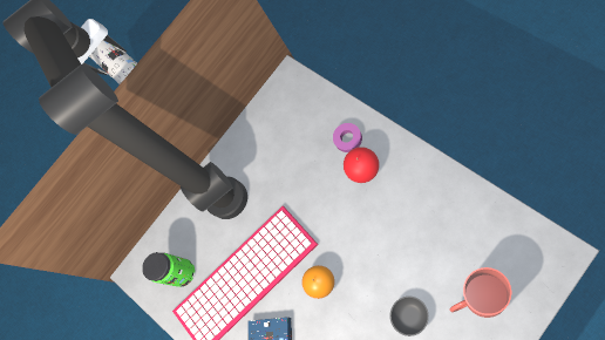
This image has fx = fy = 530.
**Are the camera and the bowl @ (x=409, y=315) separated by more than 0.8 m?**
yes

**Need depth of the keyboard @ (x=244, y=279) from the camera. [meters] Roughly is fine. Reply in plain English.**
Approximately 1.24 m.

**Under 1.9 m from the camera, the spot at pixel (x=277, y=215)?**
yes

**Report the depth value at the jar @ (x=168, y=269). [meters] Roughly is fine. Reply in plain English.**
I'd say 1.19 m.

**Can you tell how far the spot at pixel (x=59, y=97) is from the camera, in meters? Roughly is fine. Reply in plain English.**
About 0.87 m.

